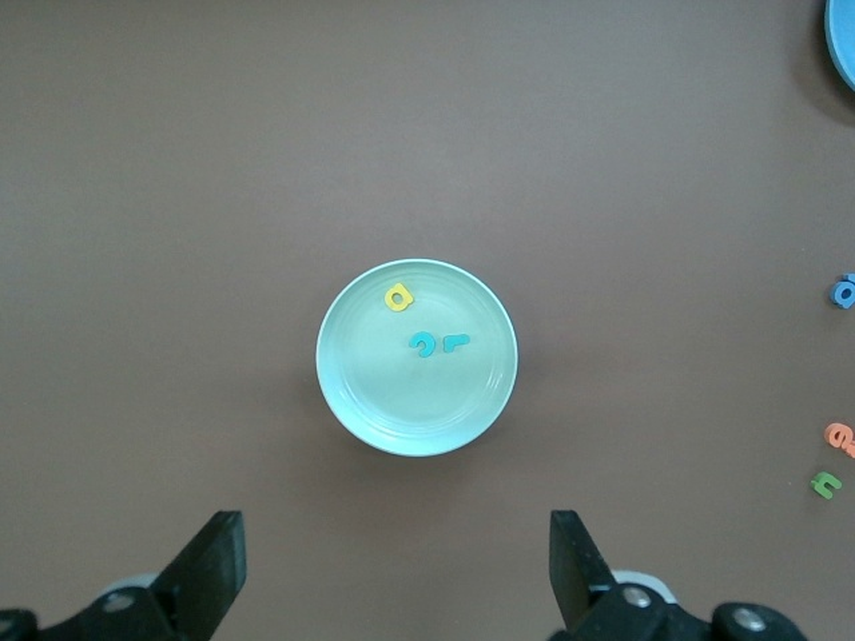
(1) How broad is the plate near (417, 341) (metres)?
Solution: 0.196
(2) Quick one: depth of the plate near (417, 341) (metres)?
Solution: 0.524
